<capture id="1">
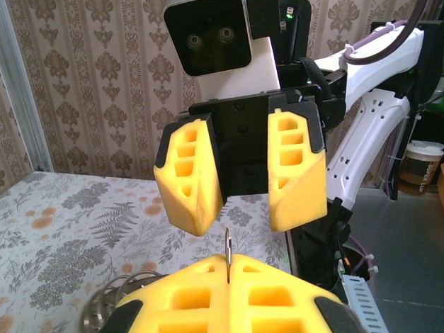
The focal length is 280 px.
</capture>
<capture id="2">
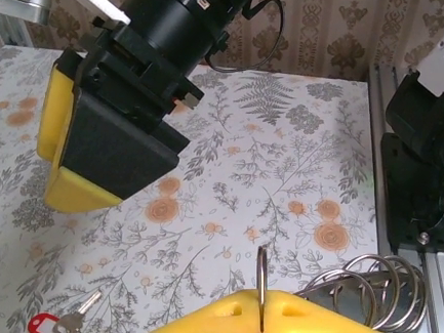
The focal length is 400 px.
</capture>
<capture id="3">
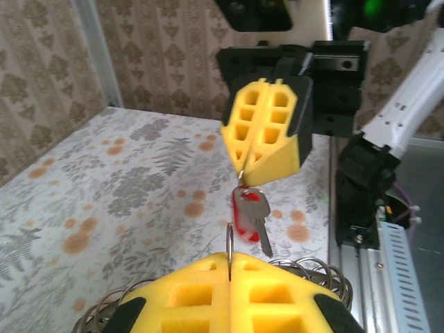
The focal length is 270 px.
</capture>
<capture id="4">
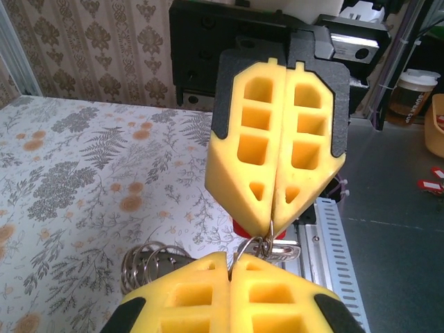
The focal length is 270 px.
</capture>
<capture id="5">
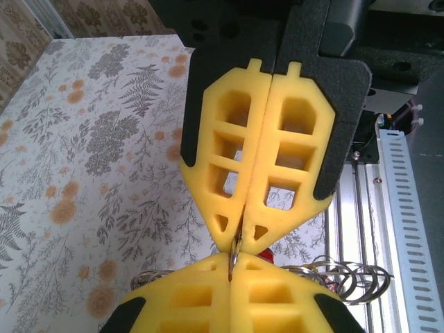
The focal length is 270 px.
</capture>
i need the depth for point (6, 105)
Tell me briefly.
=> That's 0.656 m.
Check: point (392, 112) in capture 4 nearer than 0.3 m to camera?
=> No
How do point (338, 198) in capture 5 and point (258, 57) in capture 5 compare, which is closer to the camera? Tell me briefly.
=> Point (258, 57) in capture 5 is the nearer one.
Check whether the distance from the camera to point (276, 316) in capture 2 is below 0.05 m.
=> No
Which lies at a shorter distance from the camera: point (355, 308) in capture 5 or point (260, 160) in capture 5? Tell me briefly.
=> It's point (260, 160) in capture 5.
